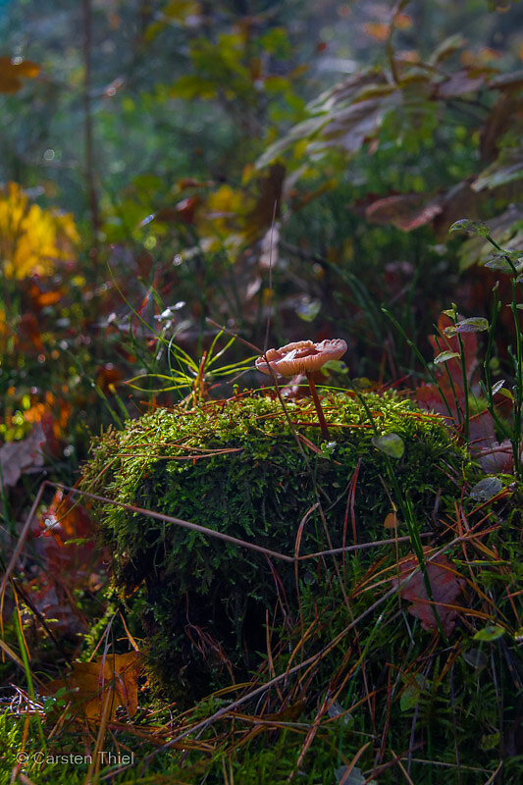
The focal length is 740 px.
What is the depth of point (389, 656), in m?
0.377
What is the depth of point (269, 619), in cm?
41.3
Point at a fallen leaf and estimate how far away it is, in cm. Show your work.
Position in the image: (101, 686)
Opposite edges: (44, 694), (138, 675)
Apparent size = √((138 − 44)² + (694 − 675)²) = 96 px
Real size ≈ 5.2 cm
Depth = focal length × real size ÷ apparent size = 740 × 5.2 ÷ 96 = 40.1 cm
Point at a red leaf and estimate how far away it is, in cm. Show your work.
Position in the image: (439, 591)
Opposite edges: (415, 556), (446, 634)
Apparent size = √((446 − 415)² + (634 − 556)²) = 84 px
Real size ≈ 4.2 cm
Depth = focal length × real size ÷ apparent size = 740 × 4.2 ÷ 84 = 37.0 cm
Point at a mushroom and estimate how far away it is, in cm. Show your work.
Position in the image: (303, 365)
Opposite edges: (267, 349), (328, 429)
Apparent size = √((328 − 267)² + (429 − 349)²) = 101 px
Real size ≈ 5.3 cm
Depth = focal length × real size ÷ apparent size = 740 × 5.3 ÷ 101 = 38.8 cm
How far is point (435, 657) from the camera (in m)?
0.370
